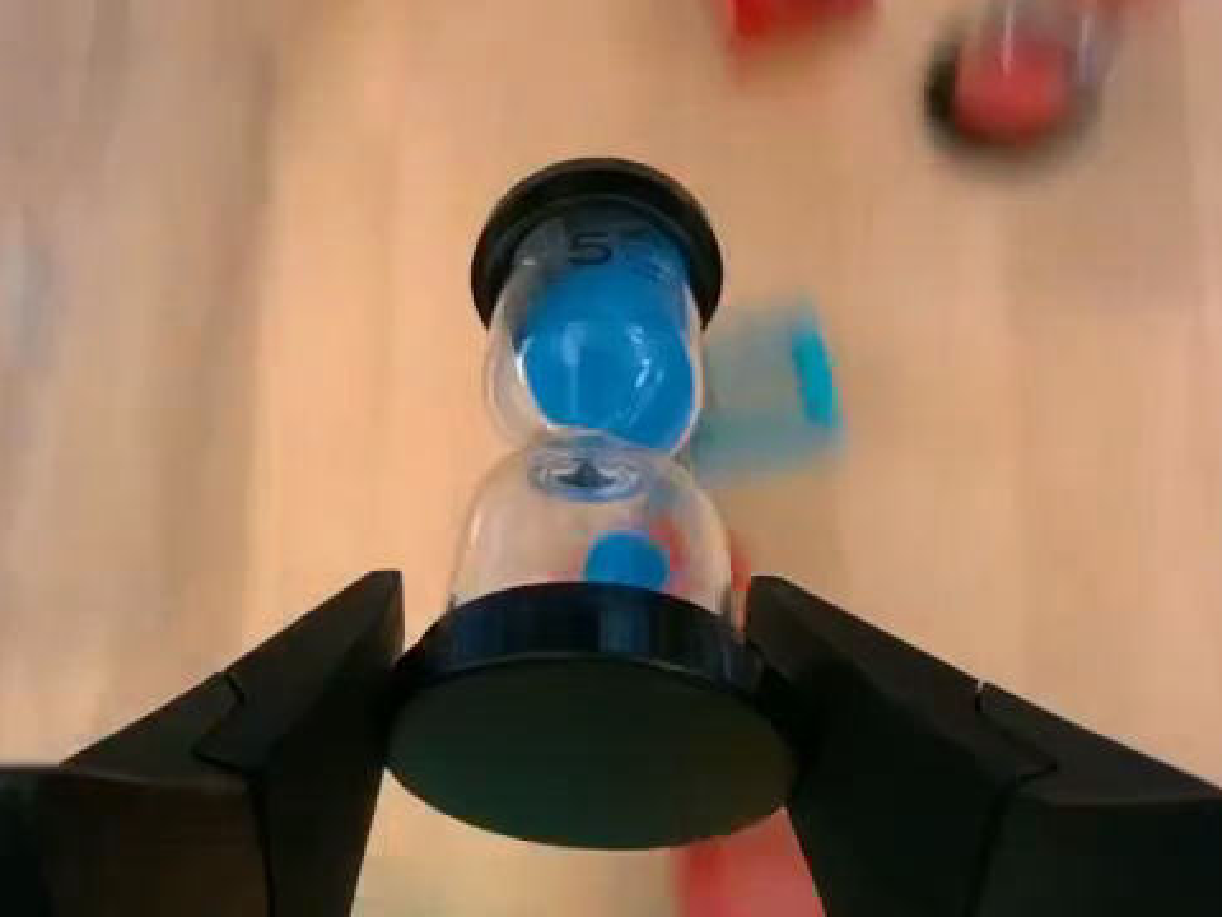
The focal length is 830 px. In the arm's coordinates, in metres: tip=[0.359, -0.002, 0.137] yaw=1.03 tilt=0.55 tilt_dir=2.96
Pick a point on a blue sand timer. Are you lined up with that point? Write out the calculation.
Blue sand timer: pixel (594, 510)
Where the gripper would land: (569, 610)
Gap right in the image ≈ 0.004 m
Gap up in the image ≈ 0.012 m
Image right, in the arm's axes = (cos(yaw), sin(yaw)) = (cos(1.03), sin(1.03)) = (0.515, 0.857)
Image up, in the arm's axes = (-sin(yaw), cos(yaw)) = (-0.857, 0.515)
Move = gap right × image right + gap up × image up = 0.004 × (0.515, 0.857) + 0.012 × (-0.857, 0.515) = (-0.008, 0.010) m
Goal = tip + move = (0.359, -0.002) + (-0.008, 0.010) = (0.351, 0.008) m
Distance to move = √((-0.008)² + 0.010²) = 0.013 m
Lined up (within 0.02 m)? 0.013 < 0.02, so yes
